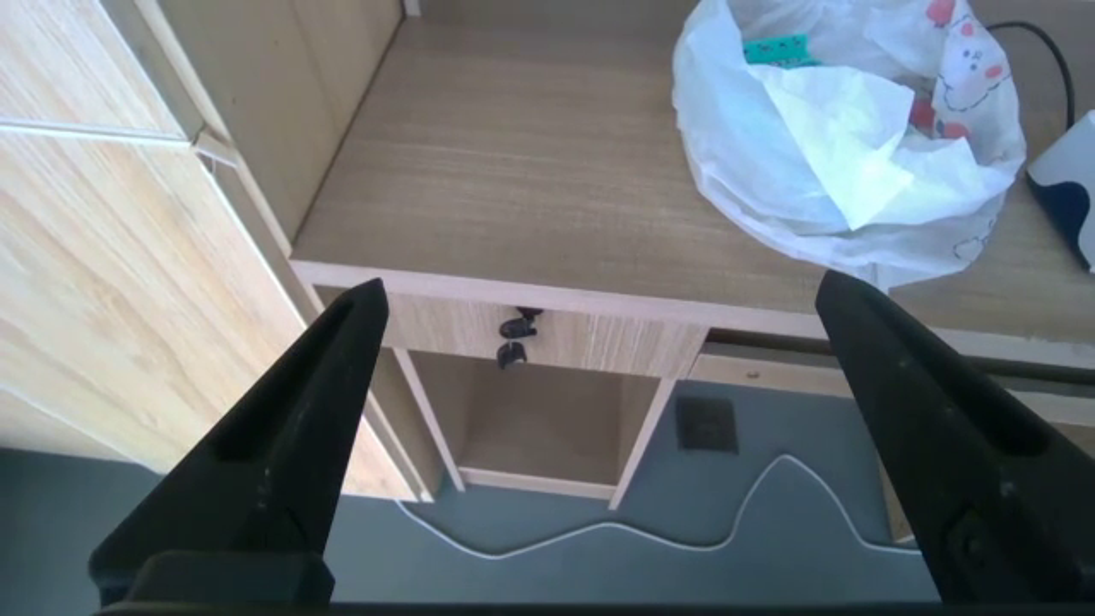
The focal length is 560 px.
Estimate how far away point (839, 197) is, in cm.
36.8
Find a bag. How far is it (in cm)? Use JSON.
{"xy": [858, 153], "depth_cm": 35.3}
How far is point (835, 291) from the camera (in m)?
0.122
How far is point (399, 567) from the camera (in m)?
0.933
